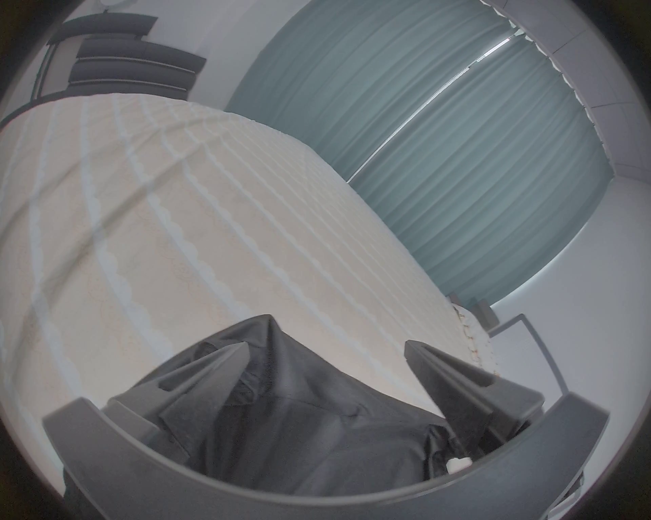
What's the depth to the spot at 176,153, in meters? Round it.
~0.20 meters
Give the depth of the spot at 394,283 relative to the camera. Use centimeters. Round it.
~50 centimeters
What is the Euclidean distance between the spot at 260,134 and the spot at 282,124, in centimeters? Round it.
~106 centimeters
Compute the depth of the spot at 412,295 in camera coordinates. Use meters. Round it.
~0.56 meters
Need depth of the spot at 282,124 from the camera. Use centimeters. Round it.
~130 centimeters
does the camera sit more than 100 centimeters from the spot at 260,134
no
